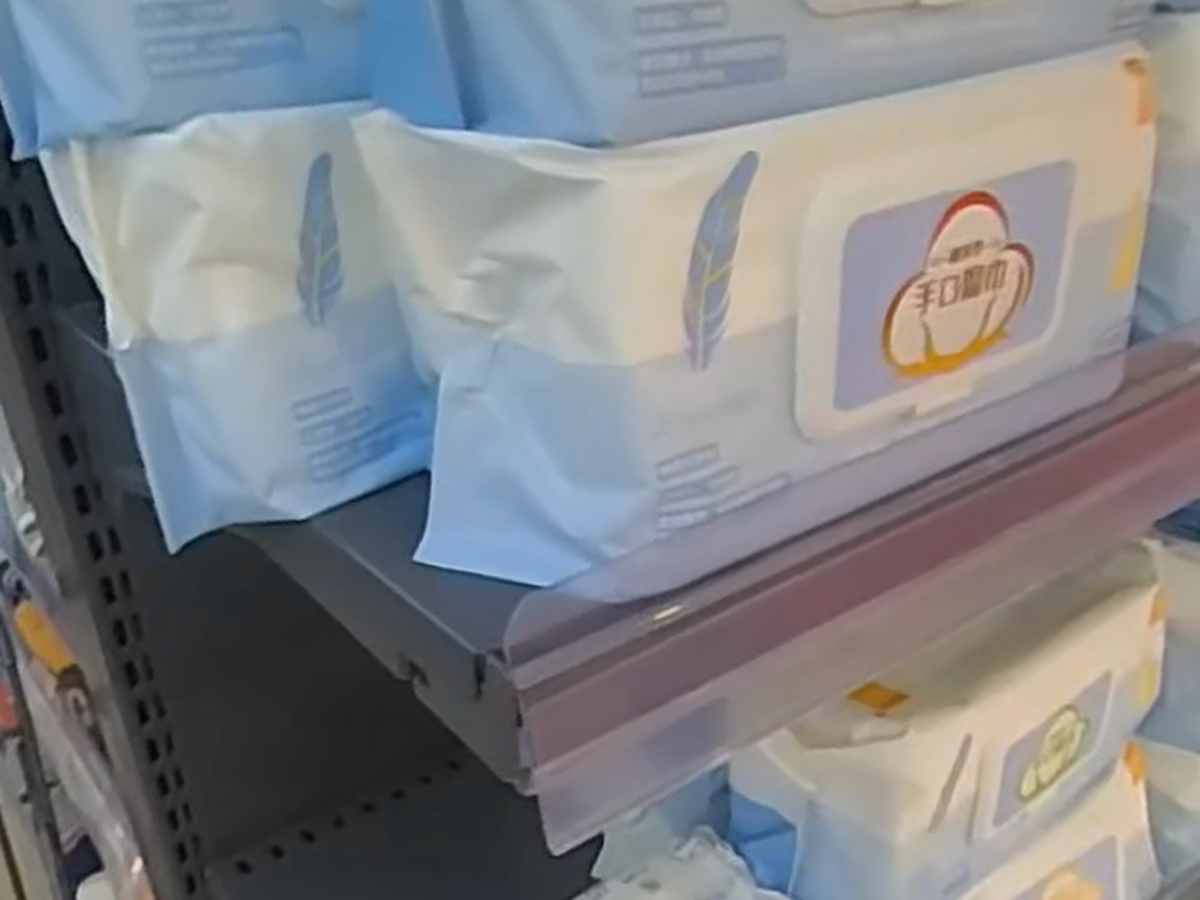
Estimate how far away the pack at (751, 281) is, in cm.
28.9
